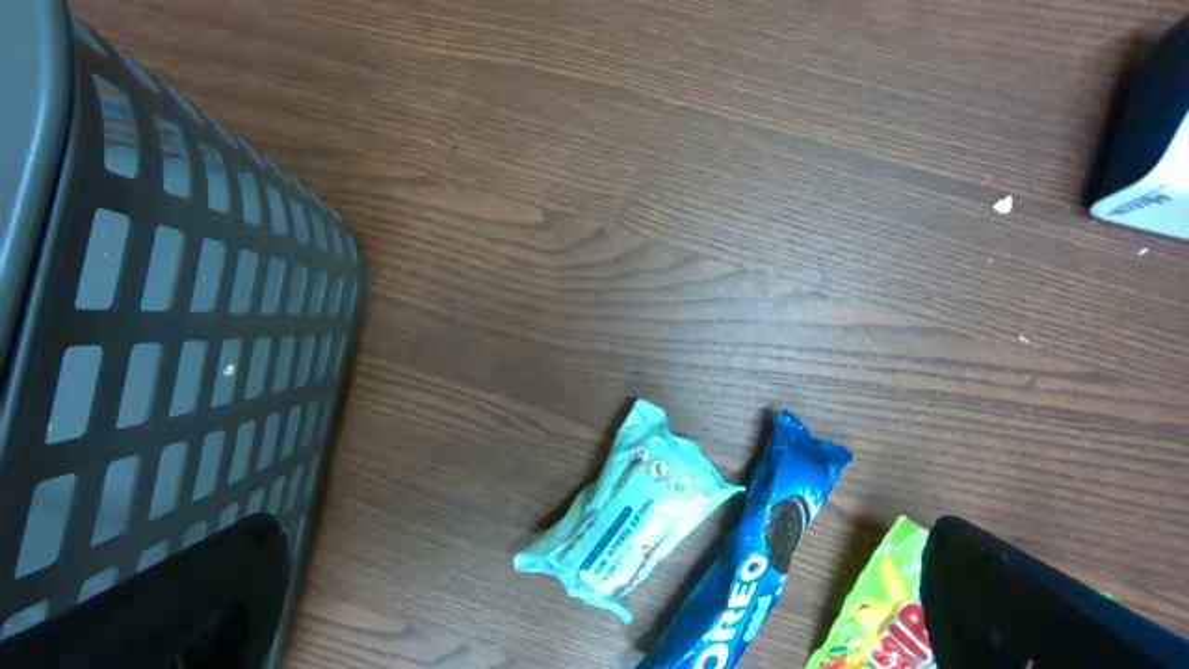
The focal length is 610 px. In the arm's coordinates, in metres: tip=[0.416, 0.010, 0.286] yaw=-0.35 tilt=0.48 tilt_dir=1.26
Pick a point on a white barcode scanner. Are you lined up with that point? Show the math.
White barcode scanner: pixel (1141, 179)
Spot straight below the gripper: (605, 398)
Error right in the image ~ 0.290 m
Error up in the image ~ 0.126 m
Image right, in the arm's axes = (cos(yaw), sin(yaw)) = (cos(-0.35), sin(-0.35)) = (0.939, -0.343)
Image up, in the arm's axes = (-sin(yaw), cos(yaw)) = (0.343, 0.939)
Move = error right * image right + error up * image up = 0.290 * (0.939, -0.343) + 0.126 * (0.343, 0.939) = (0.316, 0.019) m
New position = tip + move = (0.416, 0.010) + (0.316, 0.019) = (0.732, 0.029) m
Distance to move = sqrt(0.316**2 + 0.019**2) = 0.317 m
Lined up (within 0.02 m)? 0.317 >= 0.02, so no
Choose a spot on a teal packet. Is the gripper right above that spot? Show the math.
Teal packet: pixel (658, 489)
Spot straight below the gripper: (605, 398)
Error right in the image ~ 0.032 m
Error up in the image ~ -0.051 m
Image right, in the arm's axes = (cos(yaw), sin(yaw)) = (cos(-0.35), sin(-0.35)) = (0.939, -0.343)
Image up, in the arm's axes = (-sin(yaw), cos(yaw)) = (0.343, 0.939)
Move = error right * image right + error up * image up = 0.032 * (0.939, -0.343) + (-0.051) * (0.343, 0.939) = (0.013, -0.059) m
New position = tip + move = (0.416, 0.010) + (0.013, -0.059) = (0.429, -0.049) m
Distance to move = sqrt(0.013**2 + (-0.059)**2) = 0.060 m
Lined up (within 0.02 m)? 0.060 >= 0.02, so no
